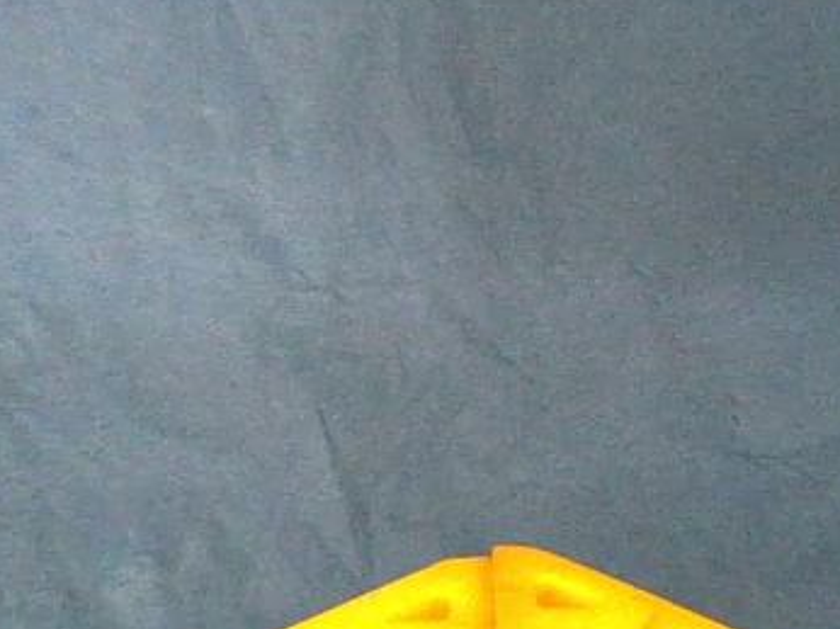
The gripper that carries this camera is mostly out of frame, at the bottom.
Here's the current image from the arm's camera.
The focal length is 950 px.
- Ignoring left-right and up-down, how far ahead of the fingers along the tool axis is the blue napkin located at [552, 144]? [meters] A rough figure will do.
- 0.05 m
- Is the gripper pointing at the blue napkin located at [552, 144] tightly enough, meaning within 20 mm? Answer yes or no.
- no
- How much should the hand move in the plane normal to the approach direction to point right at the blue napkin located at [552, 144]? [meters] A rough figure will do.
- right by 0.01 m; up by 0.03 m
